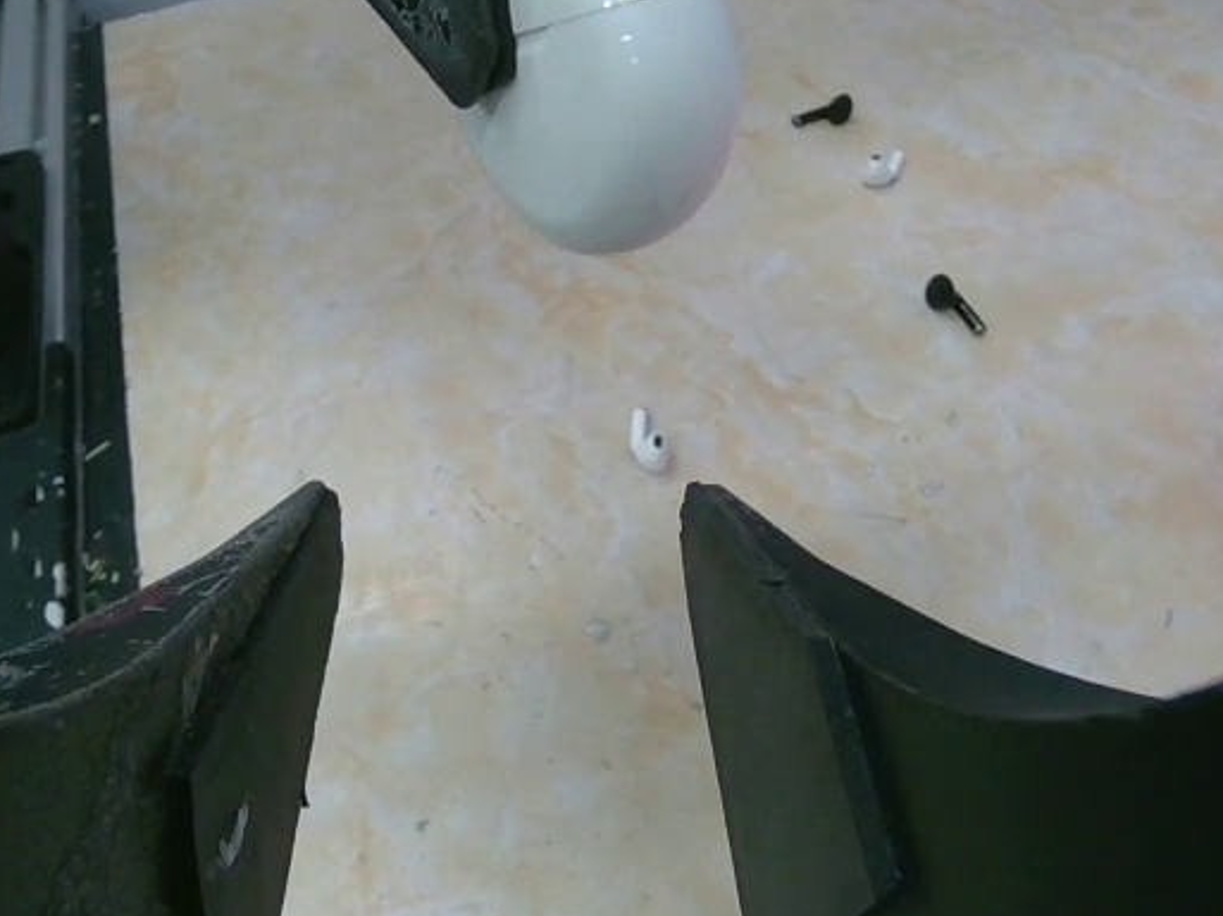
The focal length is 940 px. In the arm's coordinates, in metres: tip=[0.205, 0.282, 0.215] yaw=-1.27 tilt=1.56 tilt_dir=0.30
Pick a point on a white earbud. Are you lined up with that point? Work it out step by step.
White earbud: at (647, 447)
Going straight down, the gripper lands at: (547, 832)
Offset right in the picture: about 0.042 m
Offset up in the picture: about 0.141 m
Picture right, in the arm's axes = (cos(yaw), sin(yaw)) = (cos(-1.27), sin(-1.27)) = (0.296, -0.955)
Picture up, in the arm's axes = (-sin(yaw), cos(yaw)) = (0.955, 0.296)
Move = offset right * picture right + offset up * picture up = 0.042 * (0.296, -0.955) + 0.141 * (0.955, 0.296) = (0.147, 0.002) m
New position = tip + move = (0.205, 0.282) + (0.147, 0.002) = (0.352, 0.284) m
Length of the move = sqrt(0.147^2 + 0.002^2) = 0.147 m
Lined up (within 0.02 m)? 0.147 >= 0.02, so no
